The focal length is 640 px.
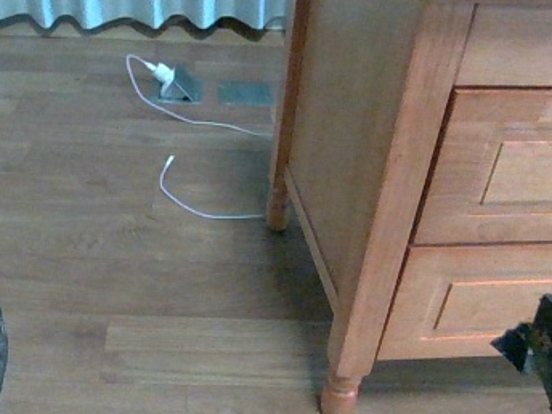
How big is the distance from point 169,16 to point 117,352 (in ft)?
3.736

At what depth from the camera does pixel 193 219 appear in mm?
1029

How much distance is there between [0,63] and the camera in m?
1.456

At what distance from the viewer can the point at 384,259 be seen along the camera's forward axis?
57.2 cm

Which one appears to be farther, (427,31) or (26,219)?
(26,219)

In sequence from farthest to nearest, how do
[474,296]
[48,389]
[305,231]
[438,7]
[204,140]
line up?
[204,140], [305,231], [48,389], [474,296], [438,7]

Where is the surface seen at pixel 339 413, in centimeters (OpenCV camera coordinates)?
(6.8, 22.6, 71.7)

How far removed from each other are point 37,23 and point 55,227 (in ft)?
2.851

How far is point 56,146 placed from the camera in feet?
3.830

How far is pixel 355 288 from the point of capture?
23.58 inches

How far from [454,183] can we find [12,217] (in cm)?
71.3

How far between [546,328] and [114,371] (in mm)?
717

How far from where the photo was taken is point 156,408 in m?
0.719

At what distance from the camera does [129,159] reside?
1.156 metres

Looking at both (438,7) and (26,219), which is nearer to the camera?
(438,7)

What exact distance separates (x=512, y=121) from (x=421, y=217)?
0.104 m

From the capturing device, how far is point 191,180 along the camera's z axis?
1117 mm

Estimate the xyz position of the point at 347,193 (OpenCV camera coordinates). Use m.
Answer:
(0.067, -0.013, 0.635)

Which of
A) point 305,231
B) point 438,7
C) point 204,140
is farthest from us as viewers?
point 204,140

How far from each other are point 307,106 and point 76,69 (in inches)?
33.32

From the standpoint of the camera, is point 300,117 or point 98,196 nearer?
point 300,117

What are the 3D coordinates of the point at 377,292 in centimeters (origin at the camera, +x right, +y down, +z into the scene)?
(9.0, 7.8, 59.6)

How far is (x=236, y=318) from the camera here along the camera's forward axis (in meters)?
0.856
